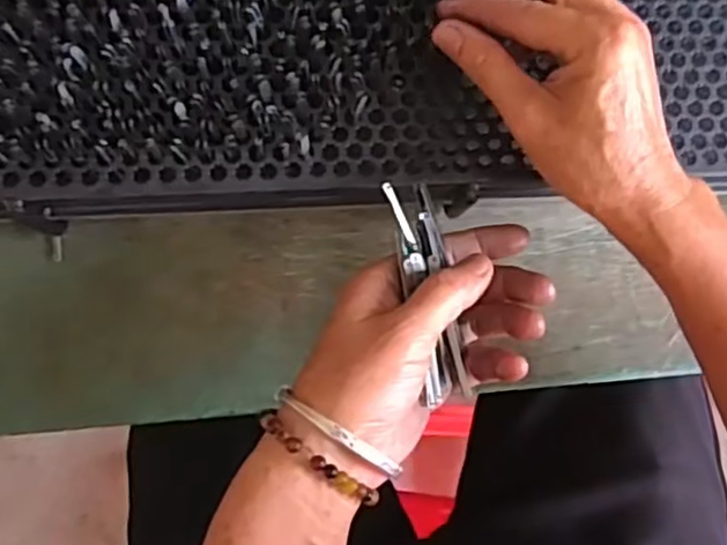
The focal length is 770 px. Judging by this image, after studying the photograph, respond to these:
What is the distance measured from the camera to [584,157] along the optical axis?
1.039 ft

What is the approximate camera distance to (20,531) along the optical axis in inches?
40.54

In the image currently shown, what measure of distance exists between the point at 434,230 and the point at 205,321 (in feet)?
0.494

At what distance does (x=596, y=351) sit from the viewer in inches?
17.40

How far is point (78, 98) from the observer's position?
0.365 meters

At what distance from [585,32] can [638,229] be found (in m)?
0.086

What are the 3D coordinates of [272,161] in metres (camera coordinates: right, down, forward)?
(-0.043, -0.054, 0.374)

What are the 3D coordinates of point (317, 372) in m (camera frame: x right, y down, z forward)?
(-0.018, 0.041, 0.320)

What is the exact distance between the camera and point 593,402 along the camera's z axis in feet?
1.592

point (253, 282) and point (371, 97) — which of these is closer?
point (371, 97)

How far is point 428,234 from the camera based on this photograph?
13.82 inches

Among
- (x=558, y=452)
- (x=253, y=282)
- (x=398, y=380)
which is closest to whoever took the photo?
(x=398, y=380)

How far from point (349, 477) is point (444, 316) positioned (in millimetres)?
75

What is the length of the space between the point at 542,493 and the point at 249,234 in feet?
0.782

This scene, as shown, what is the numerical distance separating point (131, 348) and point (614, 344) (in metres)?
0.271

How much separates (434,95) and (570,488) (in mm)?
257

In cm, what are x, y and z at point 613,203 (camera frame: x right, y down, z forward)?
(10.8, -3.0, 32.3)

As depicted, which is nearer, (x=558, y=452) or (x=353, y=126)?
(x=353, y=126)

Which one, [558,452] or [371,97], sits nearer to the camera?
[371,97]

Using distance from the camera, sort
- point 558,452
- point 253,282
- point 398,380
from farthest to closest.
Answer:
point 558,452, point 253,282, point 398,380

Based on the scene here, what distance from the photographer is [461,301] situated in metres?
0.330

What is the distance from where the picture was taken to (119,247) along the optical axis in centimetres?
43.3

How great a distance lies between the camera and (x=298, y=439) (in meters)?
0.308
